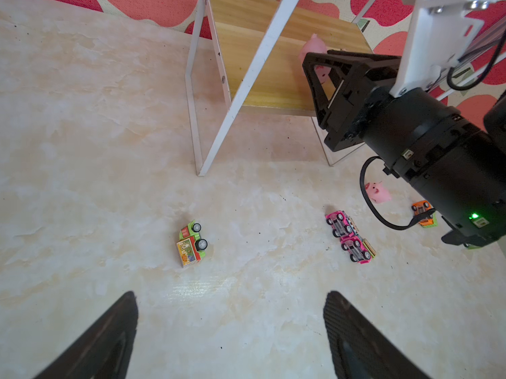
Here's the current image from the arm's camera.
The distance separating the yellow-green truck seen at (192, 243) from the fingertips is 21 cm.
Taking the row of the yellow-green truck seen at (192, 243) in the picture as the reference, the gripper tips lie below it.
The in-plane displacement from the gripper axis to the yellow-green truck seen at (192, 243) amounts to 5 cm to the left and 12 cm down.
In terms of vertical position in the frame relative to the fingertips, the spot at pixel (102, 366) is further down.
